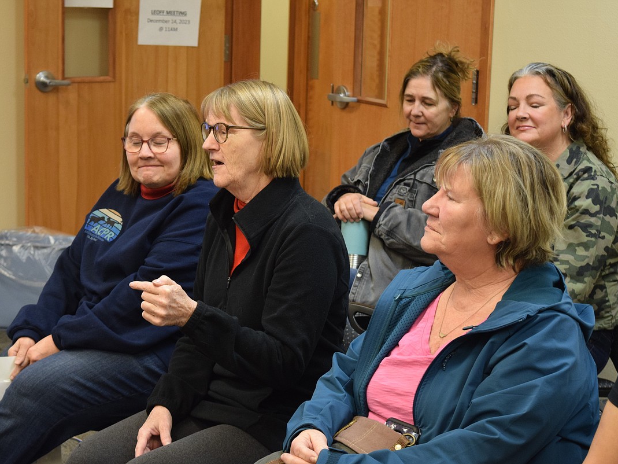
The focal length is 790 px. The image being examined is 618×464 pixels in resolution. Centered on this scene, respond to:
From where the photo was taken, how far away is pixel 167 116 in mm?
2265

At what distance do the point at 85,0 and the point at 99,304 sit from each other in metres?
2.43

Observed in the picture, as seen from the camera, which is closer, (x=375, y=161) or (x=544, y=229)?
(x=544, y=229)

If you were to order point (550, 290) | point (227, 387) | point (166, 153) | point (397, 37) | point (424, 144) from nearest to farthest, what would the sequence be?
point (550, 290) → point (227, 387) → point (166, 153) → point (424, 144) → point (397, 37)

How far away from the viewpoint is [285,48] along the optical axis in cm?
466

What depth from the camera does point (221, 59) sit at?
180 inches

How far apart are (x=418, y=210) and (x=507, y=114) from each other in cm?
63

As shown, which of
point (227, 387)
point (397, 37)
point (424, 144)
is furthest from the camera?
point (397, 37)

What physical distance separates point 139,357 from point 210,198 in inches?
18.8

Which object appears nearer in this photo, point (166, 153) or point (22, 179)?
point (166, 153)

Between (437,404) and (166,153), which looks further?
(166,153)

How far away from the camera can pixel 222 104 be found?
1.87 metres

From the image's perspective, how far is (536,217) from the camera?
1.46m

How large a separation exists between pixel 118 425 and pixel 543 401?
1.03 m

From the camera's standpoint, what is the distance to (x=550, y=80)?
236 cm

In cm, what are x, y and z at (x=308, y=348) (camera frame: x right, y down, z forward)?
(0, 25, 172)

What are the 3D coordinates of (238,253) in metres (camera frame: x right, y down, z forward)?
(-0.17, 0.05, 1.88)

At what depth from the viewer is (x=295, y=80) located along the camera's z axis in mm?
4570

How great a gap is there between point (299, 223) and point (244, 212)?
144 millimetres

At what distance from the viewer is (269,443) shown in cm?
172

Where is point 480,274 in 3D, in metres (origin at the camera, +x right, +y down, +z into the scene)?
(0.33, 0.08, 1.53)

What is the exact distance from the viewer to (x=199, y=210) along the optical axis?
2208mm

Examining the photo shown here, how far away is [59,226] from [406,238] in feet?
7.88
